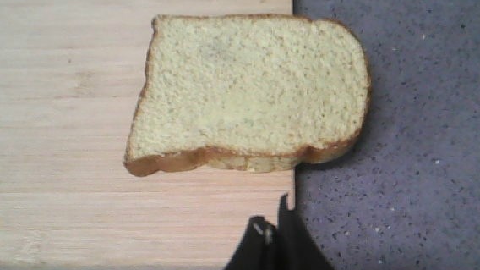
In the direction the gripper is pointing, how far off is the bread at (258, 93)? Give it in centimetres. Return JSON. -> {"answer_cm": 14.6}
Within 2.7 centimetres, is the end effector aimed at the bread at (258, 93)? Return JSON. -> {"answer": true}
